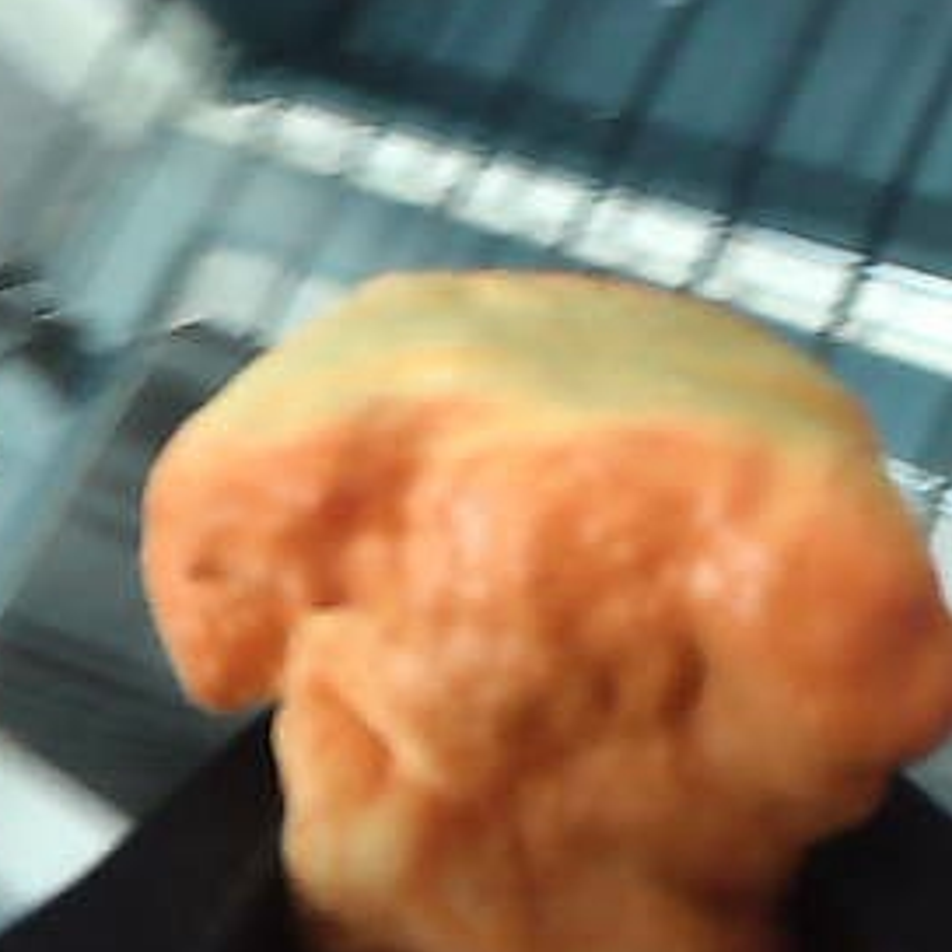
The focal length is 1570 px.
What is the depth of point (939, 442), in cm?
26.2
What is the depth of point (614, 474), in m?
0.080
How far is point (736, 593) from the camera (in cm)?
7.8
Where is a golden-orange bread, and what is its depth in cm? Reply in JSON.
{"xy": [561, 635], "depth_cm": 7.8}
